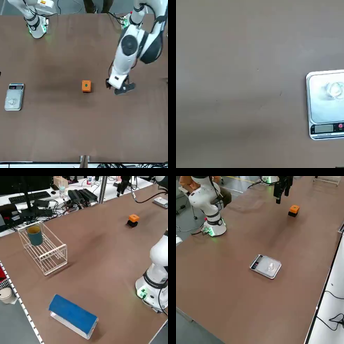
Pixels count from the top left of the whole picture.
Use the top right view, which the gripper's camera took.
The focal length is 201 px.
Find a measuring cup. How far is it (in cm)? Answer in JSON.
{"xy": [335, 89], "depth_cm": 56.7}
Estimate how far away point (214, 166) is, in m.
0.621
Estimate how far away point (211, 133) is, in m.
0.611
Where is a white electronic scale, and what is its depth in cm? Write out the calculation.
Position in the image: (331, 104)
Opposite edges: (330, 70), (335, 139)
Span in the image = √((335 − 330)² + (139 − 70)²) = 69 px
True span ≈ 20.6 cm
Distance from the camera = focal length × true span ÷ span in the image = 201 × 20.6 ÷ 69 = 60.0 cm
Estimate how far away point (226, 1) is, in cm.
56.7
